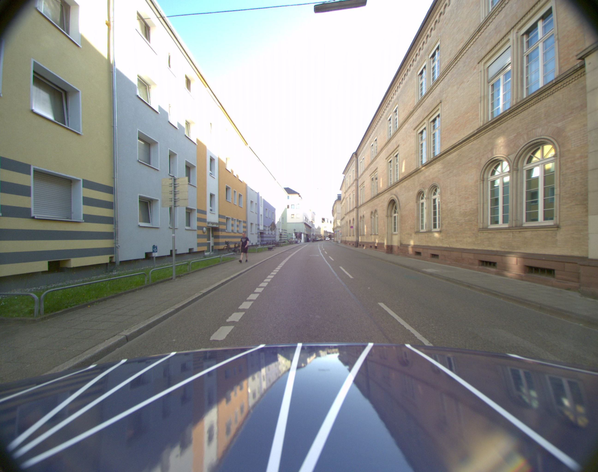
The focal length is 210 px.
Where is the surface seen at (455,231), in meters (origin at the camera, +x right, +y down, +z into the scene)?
(7.56, -0.32, 10.19)

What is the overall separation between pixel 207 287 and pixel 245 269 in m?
3.62

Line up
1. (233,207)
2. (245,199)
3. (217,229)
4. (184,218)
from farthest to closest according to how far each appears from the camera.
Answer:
(245,199), (233,207), (217,229), (184,218)

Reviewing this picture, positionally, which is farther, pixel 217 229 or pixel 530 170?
pixel 217 229

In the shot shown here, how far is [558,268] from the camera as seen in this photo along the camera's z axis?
589cm

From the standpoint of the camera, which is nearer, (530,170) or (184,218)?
(530,170)

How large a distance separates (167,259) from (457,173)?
598 inches

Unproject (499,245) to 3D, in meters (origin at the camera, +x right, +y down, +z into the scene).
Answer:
(7.45, 0.27, 7.86)

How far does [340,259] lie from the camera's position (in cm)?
1509

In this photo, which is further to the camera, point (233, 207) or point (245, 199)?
point (245, 199)

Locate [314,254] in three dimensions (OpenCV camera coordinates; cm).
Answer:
(128, 147, 1916)

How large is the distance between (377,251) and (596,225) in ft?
56.4

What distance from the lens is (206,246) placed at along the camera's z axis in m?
14.7

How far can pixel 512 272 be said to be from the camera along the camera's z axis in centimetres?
730

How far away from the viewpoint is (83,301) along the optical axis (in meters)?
4.84

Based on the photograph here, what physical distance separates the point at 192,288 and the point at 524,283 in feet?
35.1

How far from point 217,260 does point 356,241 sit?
22.6 metres

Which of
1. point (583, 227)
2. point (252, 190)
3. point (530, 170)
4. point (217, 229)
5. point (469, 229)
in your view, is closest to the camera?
point (583, 227)

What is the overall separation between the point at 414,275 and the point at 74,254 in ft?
41.3

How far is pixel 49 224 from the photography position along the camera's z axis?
228 inches

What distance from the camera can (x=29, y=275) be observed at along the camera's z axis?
5403mm

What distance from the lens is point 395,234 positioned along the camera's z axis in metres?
18.7

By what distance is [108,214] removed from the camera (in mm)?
7642
